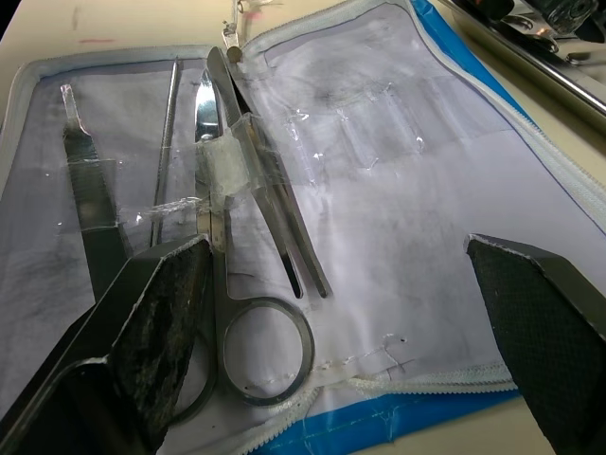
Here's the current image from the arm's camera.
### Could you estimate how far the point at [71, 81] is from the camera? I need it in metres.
around 0.15m

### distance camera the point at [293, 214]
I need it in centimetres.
around 11cm

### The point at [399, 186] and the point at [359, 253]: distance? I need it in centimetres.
around 3cm

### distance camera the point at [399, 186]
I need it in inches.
around 4in

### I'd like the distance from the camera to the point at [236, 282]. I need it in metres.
around 0.10m

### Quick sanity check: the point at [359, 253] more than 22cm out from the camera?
nope

